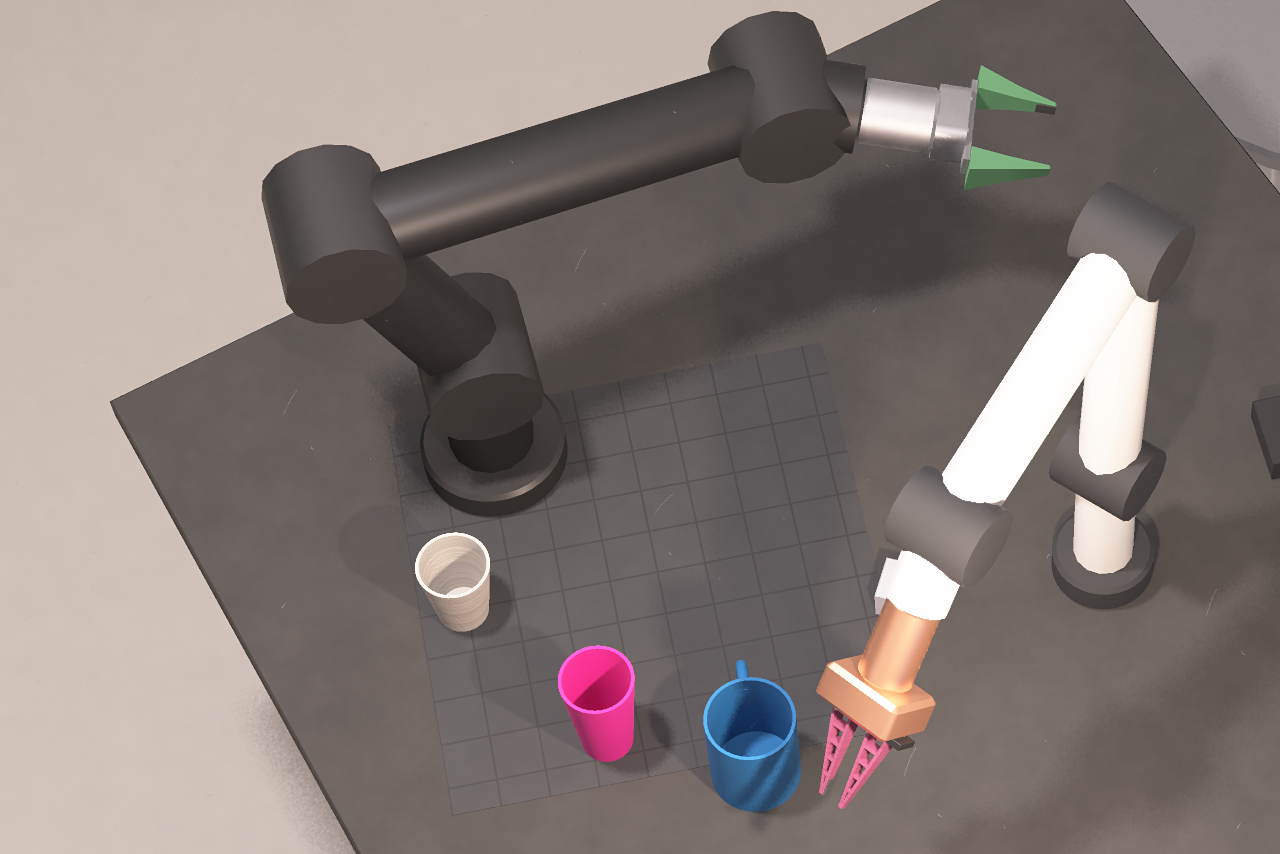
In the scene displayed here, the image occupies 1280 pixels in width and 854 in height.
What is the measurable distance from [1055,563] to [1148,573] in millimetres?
83

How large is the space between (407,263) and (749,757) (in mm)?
511

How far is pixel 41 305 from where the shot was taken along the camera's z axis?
466.3 cm

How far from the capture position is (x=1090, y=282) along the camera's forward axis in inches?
112.66

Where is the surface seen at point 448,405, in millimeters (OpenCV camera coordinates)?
(-169, -19, 3220)

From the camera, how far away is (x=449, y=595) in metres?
3.24

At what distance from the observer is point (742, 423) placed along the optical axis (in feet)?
11.19

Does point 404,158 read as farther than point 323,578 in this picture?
Yes

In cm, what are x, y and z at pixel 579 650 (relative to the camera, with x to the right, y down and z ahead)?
(-5.3, 19.4, 316.9)

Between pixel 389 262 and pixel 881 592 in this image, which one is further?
pixel 881 592

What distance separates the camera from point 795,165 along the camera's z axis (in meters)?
3.20

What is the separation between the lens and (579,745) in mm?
3245

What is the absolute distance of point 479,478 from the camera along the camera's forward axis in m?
3.36

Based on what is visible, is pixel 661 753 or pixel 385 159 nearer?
pixel 661 753

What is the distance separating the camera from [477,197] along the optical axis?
120.87 inches

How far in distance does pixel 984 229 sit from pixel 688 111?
0.47 metres

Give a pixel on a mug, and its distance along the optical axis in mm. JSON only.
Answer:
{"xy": [752, 742], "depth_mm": 3228}

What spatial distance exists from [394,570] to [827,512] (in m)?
0.40
